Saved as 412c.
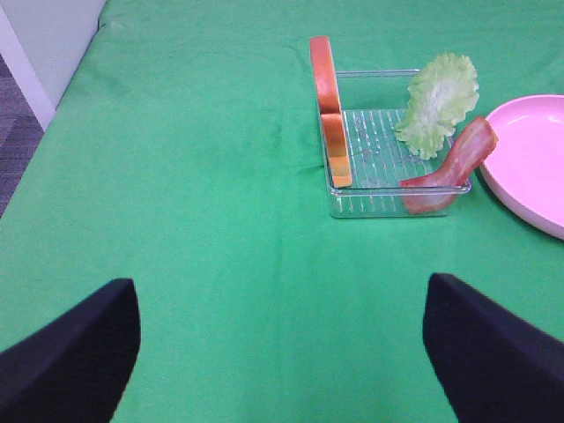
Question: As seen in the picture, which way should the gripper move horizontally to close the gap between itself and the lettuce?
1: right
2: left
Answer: 1: right

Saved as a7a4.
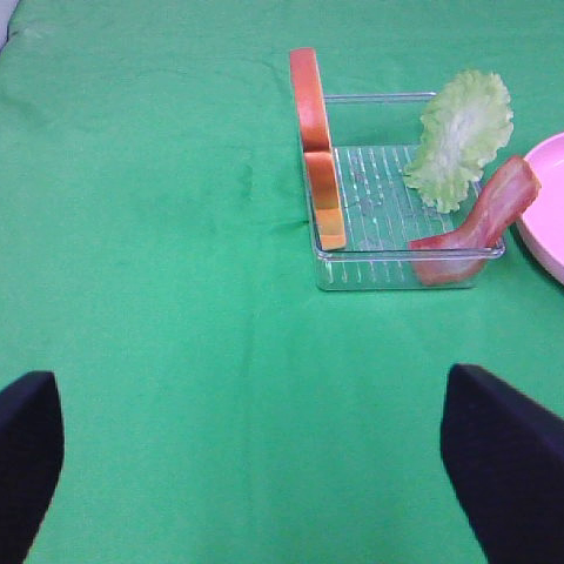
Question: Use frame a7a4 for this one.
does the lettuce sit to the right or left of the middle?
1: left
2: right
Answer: 2: right

